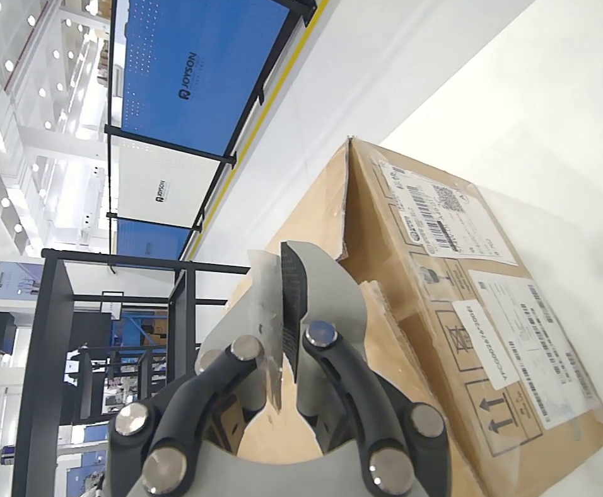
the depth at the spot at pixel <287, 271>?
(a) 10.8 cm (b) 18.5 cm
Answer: a
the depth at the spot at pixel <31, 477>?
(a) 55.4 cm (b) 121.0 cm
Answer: a
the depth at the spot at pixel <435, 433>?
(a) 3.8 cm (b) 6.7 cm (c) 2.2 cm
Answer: b
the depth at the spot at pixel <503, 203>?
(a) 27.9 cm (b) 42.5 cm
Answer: a
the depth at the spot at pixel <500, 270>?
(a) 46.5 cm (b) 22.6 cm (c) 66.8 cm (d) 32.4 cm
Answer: b
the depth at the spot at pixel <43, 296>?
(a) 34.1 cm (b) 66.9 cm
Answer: b
